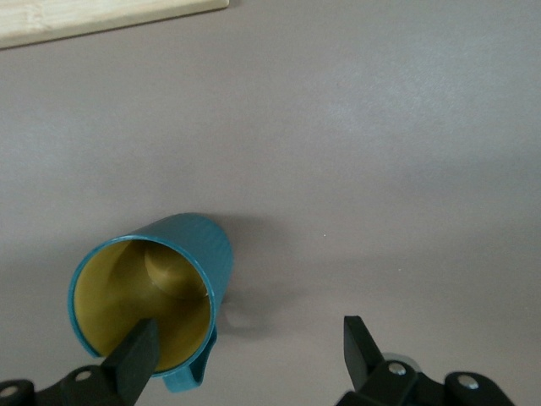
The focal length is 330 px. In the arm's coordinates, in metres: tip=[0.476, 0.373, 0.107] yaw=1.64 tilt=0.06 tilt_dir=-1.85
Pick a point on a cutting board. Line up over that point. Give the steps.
Cutting board: pixel (38, 20)
Going straight down, the gripper lands at: (265, 264)
Error right in the image ≈ -0.163 m
Error up in the image ≈ 0.189 m
Image right, in the arm's axes = (cos(yaw), sin(yaw)) = (cos(1.64), sin(1.64)) = (-0.069, 0.998)
Image up, in the arm's axes = (-sin(yaw), cos(yaw)) = (-0.998, -0.069)
Move = error right × image right + error up × image up = -0.163 × (-0.069, 0.998) + 0.189 × (-0.998, -0.069) = (-0.177, -0.176) m
Target = tip + move = (0.476, 0.373) + (-0.177, -0.176) = (0.299, 0.197) m
Distance to move = √((-0.177)² + (-0.176)²) = 0.250 m
Lined up before moving (within 0.02 m)? 0.250 ≥ 0.02, so no
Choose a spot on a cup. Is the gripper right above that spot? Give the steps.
Cup: pixel (164, 271)
Going straight down, the gripper lands at: (265, 264)
Error right in the image ≈ -0.082 m
Error up in the image ≈ -0.004 m
Image right, in the arm's axes = (cos(yaw), sin(yaw)) = (cos(1.64), sin(1.64)) = (-0.069, 0.998)
Image up, in the arm's axes = (-sin(yaw), cos(yaw)) = (-0.998, -0.069)
Move = error right × image right + error up × image up = -0.082 × (-0.069, 0.998) + (-0.004) × (-0.998, -0.069) = (0.010, -0.082) m
Target = tip + move = (0.476, 0.373) + (0.010, -0.082) = (0.486, 0.291) m
Distance to move = √(0.010² + (-0.082)²) = 0.083 m
Lined up (within 0.02 m)? 0.083 ≥ 0.02, so no
